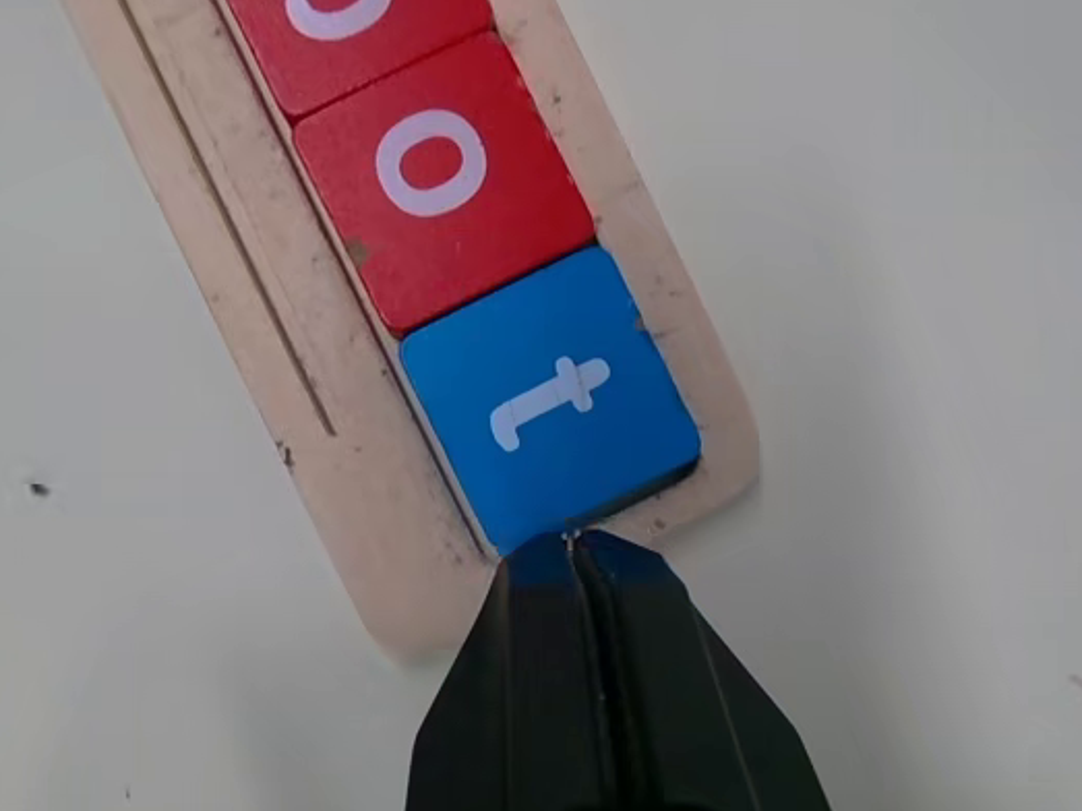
For the blue block located at (547,392), the width is 3.1 cm.
For the red block located at (445,185), the width is 3.2 cm.
The estimated depth of the red block located at (445,185) from the camera is 11.1 cm.
The blue block located at (547,392) and the red block located at (445,185) are 3.2 cm apart.
